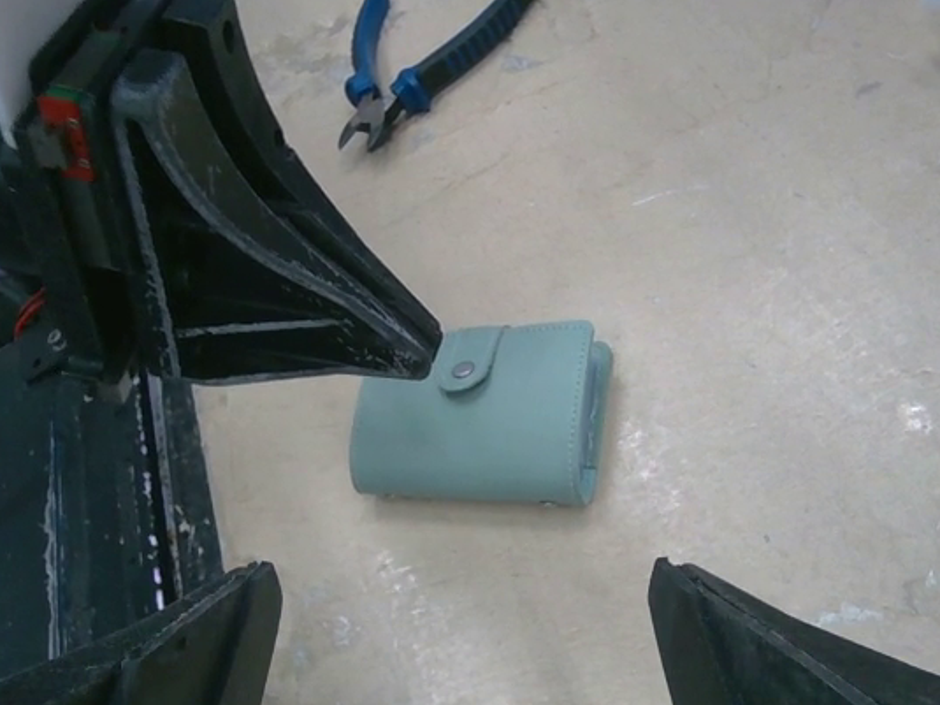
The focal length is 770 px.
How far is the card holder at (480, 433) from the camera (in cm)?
33.6
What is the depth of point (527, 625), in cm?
29.8
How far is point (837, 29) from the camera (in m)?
0.364
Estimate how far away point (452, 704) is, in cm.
29.7
